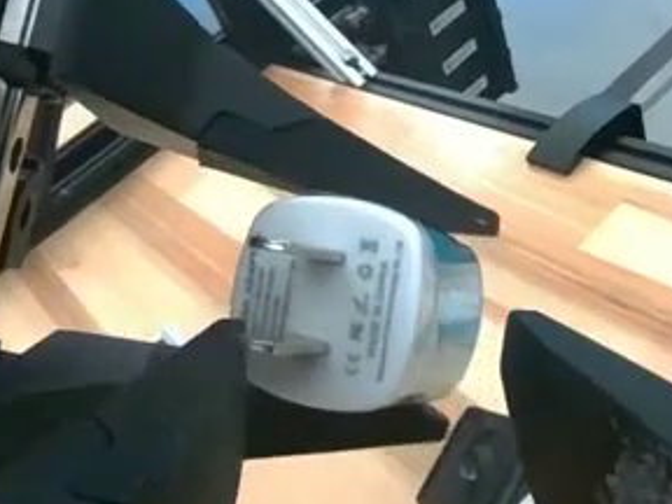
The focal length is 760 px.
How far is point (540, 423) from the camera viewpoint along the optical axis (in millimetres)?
94

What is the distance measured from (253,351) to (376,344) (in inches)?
0.71

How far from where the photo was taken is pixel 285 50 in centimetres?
58.5

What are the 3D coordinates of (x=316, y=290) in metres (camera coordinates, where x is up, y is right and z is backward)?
(-0.005, -0.003, -0.107)

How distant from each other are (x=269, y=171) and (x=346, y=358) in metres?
0.030

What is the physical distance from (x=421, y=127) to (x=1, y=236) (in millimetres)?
360

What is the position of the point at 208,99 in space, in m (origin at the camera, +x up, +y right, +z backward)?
(0.022, -0.019, -0.109)

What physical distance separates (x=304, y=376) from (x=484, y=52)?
65.5 cm

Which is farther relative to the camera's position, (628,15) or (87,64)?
(628,15)

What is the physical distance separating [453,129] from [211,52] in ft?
1.148

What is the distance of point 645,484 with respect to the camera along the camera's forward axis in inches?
2.81

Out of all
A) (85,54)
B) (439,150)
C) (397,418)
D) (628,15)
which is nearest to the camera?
(85,54)

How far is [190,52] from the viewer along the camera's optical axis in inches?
4.22

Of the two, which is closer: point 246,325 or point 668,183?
point 246,325

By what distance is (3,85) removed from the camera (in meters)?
0.111

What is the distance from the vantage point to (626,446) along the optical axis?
7.4cm

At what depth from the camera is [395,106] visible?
0.487 m

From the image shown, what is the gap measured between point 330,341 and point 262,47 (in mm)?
512

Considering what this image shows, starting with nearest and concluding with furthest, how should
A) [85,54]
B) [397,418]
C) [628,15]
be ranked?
1. [85,54]
2. [397,418]
3. [628,15]

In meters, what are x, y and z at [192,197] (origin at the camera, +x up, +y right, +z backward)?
(0.037, -0.096, -0.502)

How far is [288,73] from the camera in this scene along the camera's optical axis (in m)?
0.577

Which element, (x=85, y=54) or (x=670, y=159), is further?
(x=670, y=159)

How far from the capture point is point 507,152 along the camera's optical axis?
0.411 metres
